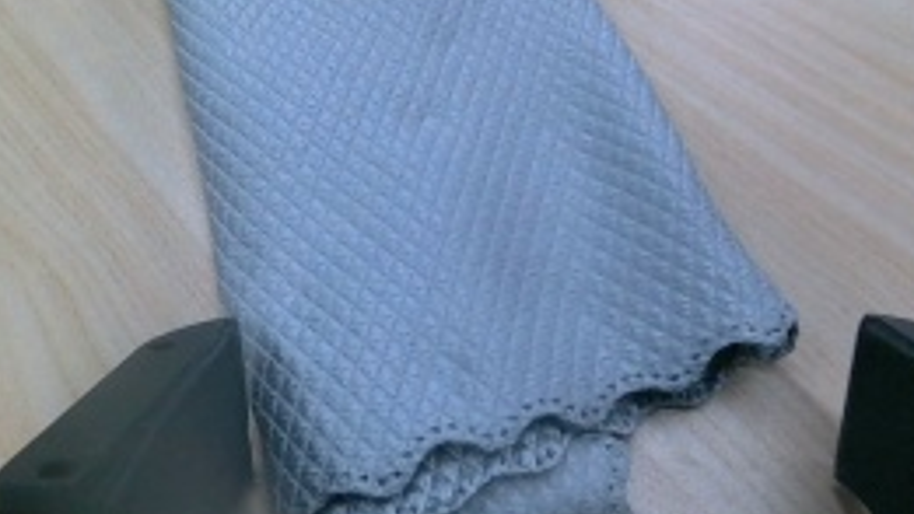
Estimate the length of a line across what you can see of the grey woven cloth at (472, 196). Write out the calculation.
Physical size: about 7.2 cm
Endpoints: (218, 255), (682, 148)
Size in pixels = sqrt((682 - 218)^2 + (255 - 148)^2) = 476 px
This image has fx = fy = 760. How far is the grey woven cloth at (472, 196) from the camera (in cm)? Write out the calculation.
Distance from the camera = focal length * physical size / size in pixels = 760 * 7.2 / 476 = 11.5 cm
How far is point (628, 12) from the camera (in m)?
0.14
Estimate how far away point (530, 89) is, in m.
0.12
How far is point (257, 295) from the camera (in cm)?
10.4
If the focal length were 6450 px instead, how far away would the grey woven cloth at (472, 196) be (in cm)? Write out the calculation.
Distance from the camera = focal length * physical size / size in pixels = 6450 * 7.2 / 476 = 97.6 cm
